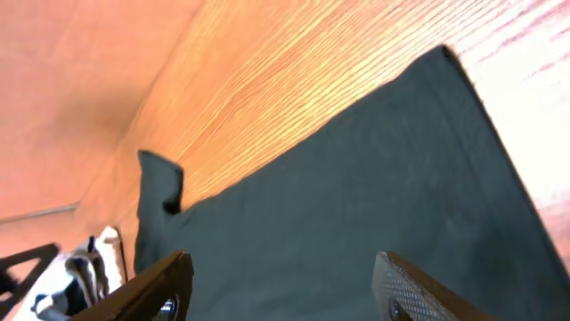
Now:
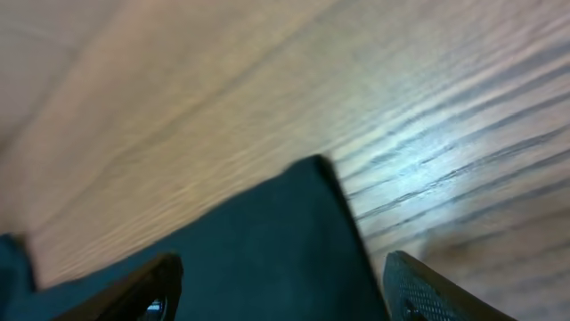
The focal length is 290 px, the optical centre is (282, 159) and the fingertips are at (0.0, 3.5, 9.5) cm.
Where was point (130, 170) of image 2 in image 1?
[252, 101]
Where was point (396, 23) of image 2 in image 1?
out of view
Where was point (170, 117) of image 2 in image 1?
[288, 47]
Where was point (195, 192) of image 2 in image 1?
[317, 106]
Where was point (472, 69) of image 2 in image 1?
out of view
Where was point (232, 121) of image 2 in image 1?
[350, 38]
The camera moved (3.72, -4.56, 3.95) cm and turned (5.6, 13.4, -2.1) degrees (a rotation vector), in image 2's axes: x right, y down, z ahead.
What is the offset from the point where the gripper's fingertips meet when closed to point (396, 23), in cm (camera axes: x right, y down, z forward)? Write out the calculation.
Match in image 1: out of view, so can't triangulate
Depth ~ 15.2 cm
Right of the camera = (x - centre x) * depth / focal length = (396 - 282) * 15.2 / 290 = 6.0 cm
Down from the camera = (y - centre y) * depth / focal length = (23 - 159) * 15.2 / 290 = -7.1 cm
From the fingertips = (right, down, depth) - fingertips = (6.0, -7.1, 15.2) - (0.0, 3.5, 9.5) = (6.0, -10.6, 5.7) cm
Would the fingertips close on that exact spot? no
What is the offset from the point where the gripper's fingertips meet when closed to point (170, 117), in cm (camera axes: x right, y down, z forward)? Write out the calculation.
Match in image 1: (288, 47)
Lens distortion: small
Without the rotation = (288, 47) rotated by (-5.6, -13.4, 2.1) degrees = (224, 76)
Parallax in x = 224 - 170 = 54 px
Pixels from centre = 224 - 282 = -58 px
Depth = (focal length * move right - pixels from centre * move ahead) / parallax = (290 * 3.72 - (-58) * 3.95) / 54 = (1078.8 - (-229.1)) / 54 = 1307.9 / 54 = 24.2 cm
Right of the camera = (x - centre x) * depth / focal length = (170 - 282) * 24.2 / 290 = -9.3 cm
Down from the camera = (y - centre y) * depth / focal length = (117 - 159) * 24.2 / 290 = -3.5 cm
From the fingertips = (right, down, depth) - fingertips = (-9.3, -3.5, 24.2) - (0.0, 3.5, 9.5) = (-9.3, -7.0, 14.7) cm
Would the fingertips close on that exact spot? no
